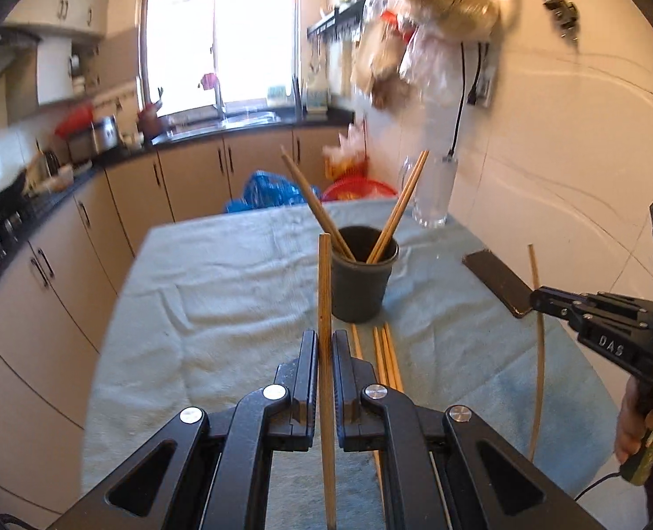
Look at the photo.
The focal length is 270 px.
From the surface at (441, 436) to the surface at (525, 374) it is 32.6 cm.
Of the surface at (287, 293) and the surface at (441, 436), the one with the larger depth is the surface at (287, 293).
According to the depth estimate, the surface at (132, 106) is 128.7 cm from the camera.
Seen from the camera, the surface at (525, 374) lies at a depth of 26.6 cm.
